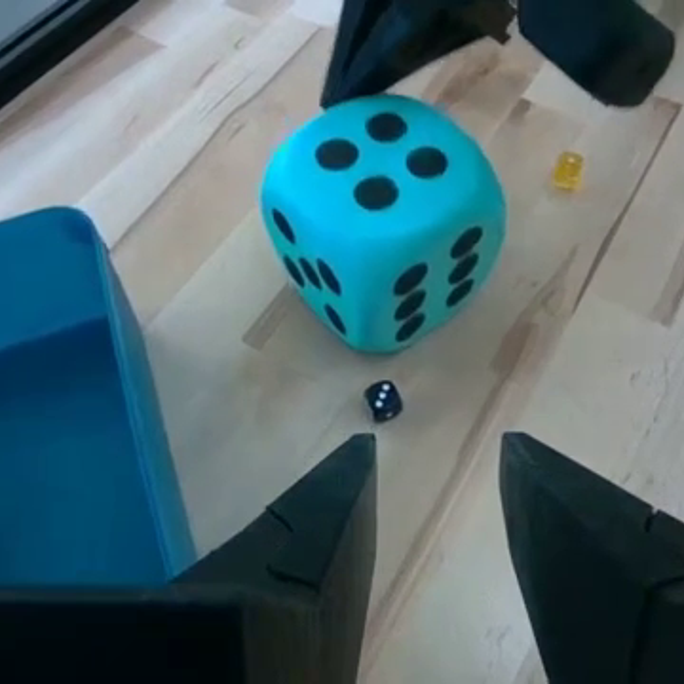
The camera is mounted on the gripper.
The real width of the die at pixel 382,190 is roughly 4 inches.
